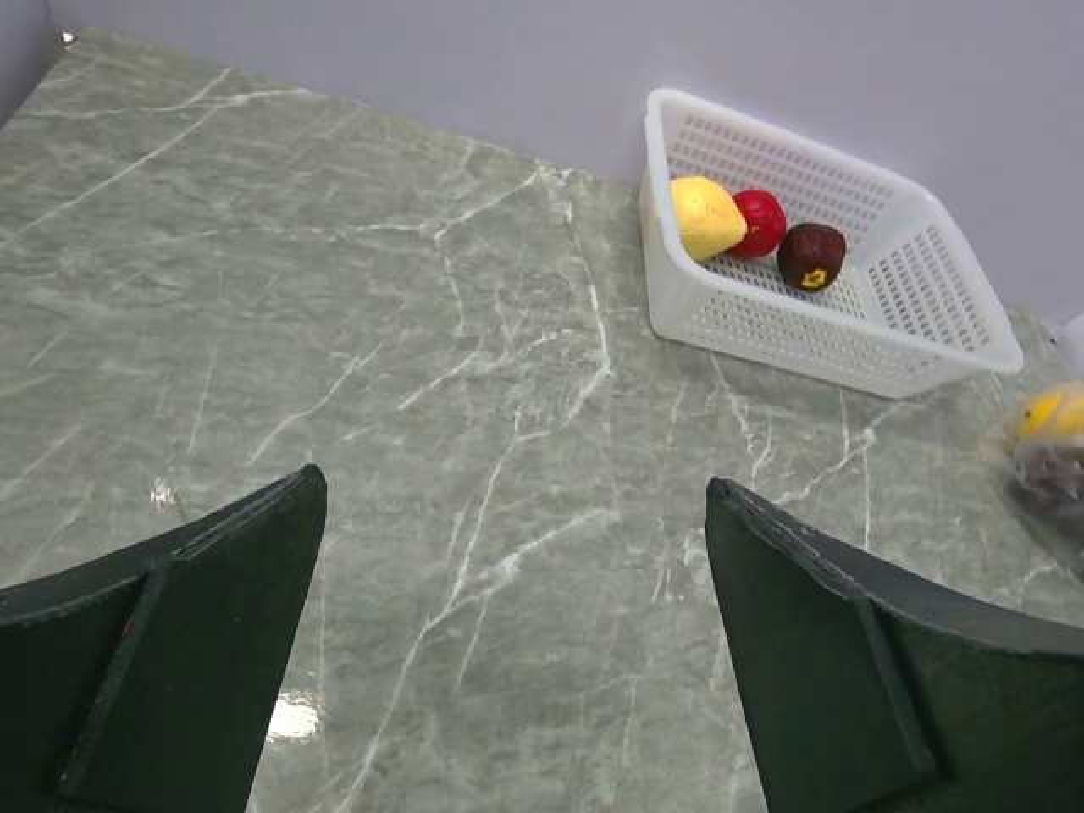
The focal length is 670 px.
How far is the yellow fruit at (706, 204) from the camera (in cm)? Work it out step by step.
Physical span ~ 7.2 cm
Edge pixels: (699, 176), (719, 253)
Span in pixels = sqrt((719 - 699)**2 + (253 - 176)**2) = 80 px
Distance = focal length * physical span / span in pixels = 670 * 7.2 / 80 = 60.3 cm
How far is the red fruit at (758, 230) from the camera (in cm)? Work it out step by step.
Physical span ~ 6.4 cm
Edge pixels: (755, 258), (763, 191)
Span in pixels = sqrt((763 - 755)**2 + (258 - 191)**2) = 67 px
Distance = focal length * physical span / span in pixels = 670 * 6.4 / 67 = 64.0 cm
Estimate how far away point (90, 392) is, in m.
0.390
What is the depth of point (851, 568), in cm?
9.9
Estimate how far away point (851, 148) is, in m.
0.675
